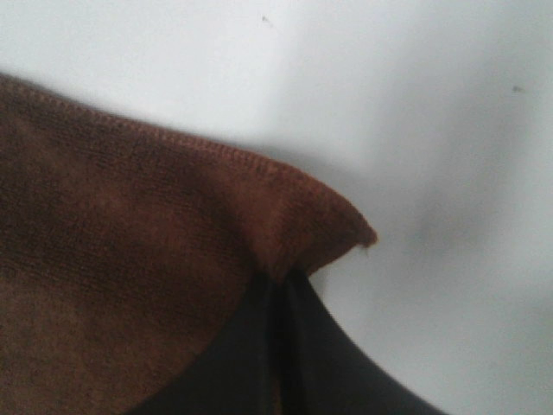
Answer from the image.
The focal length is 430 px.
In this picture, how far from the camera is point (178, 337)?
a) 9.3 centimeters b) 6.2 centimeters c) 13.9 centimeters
c

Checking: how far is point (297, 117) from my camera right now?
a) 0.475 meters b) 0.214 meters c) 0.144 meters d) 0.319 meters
c

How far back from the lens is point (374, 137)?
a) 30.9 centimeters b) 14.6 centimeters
b

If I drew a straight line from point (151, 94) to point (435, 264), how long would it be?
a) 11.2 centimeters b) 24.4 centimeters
a

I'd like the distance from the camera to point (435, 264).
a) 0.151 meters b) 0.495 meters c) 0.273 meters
a

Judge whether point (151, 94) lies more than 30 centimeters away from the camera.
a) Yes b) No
b

